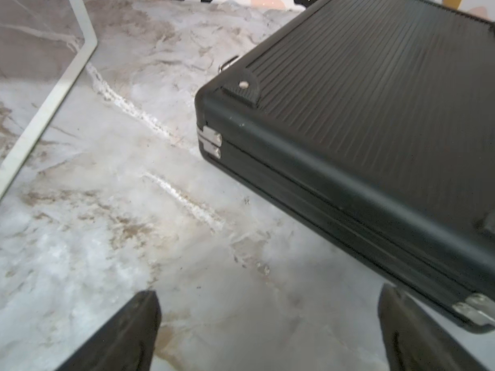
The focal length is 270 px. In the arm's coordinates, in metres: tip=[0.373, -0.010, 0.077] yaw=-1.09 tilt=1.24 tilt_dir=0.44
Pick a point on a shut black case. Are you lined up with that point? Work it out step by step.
Shut black case: at (391, 116)
Going straight down, the gripper lands at: (257, 342)
Gap right in the image ≈ 0.074 m
Gap up in the image ≈ 0.101 m
Image right, in the arm's axes = (cos(yaw), sin(yaw)) = (cos(-1.09), sin(-1.09)) = (0.462, -0.887)
Image up, in the arm's axes = (-sin(yaw), cos(yaw)) = (0.887, 0.462)
Move = gap right × image right + gap up × image up = 0.074 × (0.462, -0.887) + 0.101 × (0.887, 0.462) = (0.124, -0.019) m
Goal = tip + move = (0.373, -0.010) + (0.124, -0.019) = (0.497, -0.029) m
Distance to move = √(0.124² + (-0.019)²) = 0.125 m
Lined up (within 0.02 m)? 0.125 ≥ 0.02, so no
